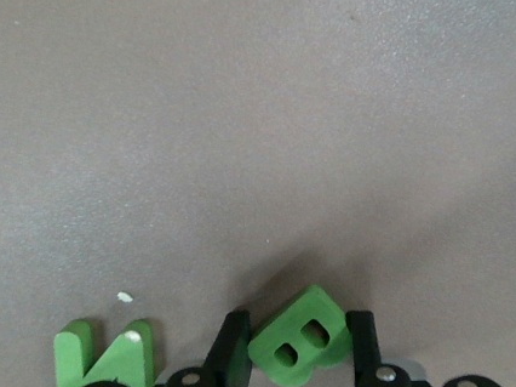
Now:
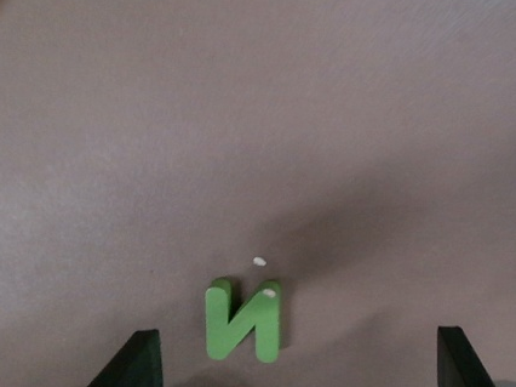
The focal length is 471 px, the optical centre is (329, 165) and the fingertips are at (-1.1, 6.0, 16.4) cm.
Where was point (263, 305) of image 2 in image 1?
[126, 351]
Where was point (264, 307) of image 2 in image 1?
[128, 355]
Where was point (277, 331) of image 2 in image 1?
[144, 382]
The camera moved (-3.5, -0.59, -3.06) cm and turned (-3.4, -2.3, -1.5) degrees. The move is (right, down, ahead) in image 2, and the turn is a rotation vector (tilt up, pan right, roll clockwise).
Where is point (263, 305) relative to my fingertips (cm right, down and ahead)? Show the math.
Same point in image 1: (126, 351)
Lens distortion: small
Without the rotation = (126, 351) rotated by (3.4, 2.3, 1.5) degrees = (148, 312)
Parallax in x = 148 − 263 = -115 px
Pixels from centre = 148 − 329 = -181 px
Depth = (focal length × move right − pixels from centre × move ahead) ÷ parallax = (471 × (-3.5) − (-181) × (-3.06)) ÷ (-115) = (-1648.5 − 553.86) ÷ (-115) = -2202.36 ÷ (-115) = 19.2 cm
Right of the camera = (x − centre x) × depth ÷ focal length = (263 − 329) × 19.2 ÷ 471 = -2.7 cm
Down from the camera = (y − centre y) × depth ÷ focal length = (305 − 165) × 19.2 ÷ 471 = 5.7 cm
Offset = (right, down, depth) − fingertips = (-2.7, 5.7, 19.2) − (-1.1, 6.0, 16.4) = (-1.6, -0.3, 2.8) cm
Would closing now pinch that exact spot? no
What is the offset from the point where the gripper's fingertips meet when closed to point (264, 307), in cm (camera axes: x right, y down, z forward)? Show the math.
Same point in image 1: (128, 355)
Lens distortion: small
Without the rotation = (128, 355) rotated by (3.4, 2.3, 1.5) degrees = (150, 316)
Parallax in x = 150 − 264 = -114 px
Pixels from centre = 150 − 329 = -179 px
Depth = (focal length × move right − pixels from centre × move ahead) ÷ parallax = (471 × (-3.5) − (-179) × (-3.06)) ÷ (-114) = (-1648.5 − 547.74) ÷ (-114) = -2196.24 ÷ (-114) = 19.3 cm
Right of the camera = (x − centre x) × depth ÷ focal length = (264 − 329) × 19.3 ÷ 471 = -2.7 cm
Down from the camera = (y − centre y) × depth ÷ focal length = (307 − 165) × 19.3 ÷ 471 = 5.8 cm
Offset = (right, down, depth) − fingertips = (-2.7, 5.8, 19.3) − (-1.1, 6.0, 16.4) = (-1.6, -0.2, 2.9) cm
Would closing now pinch that exact spot? no
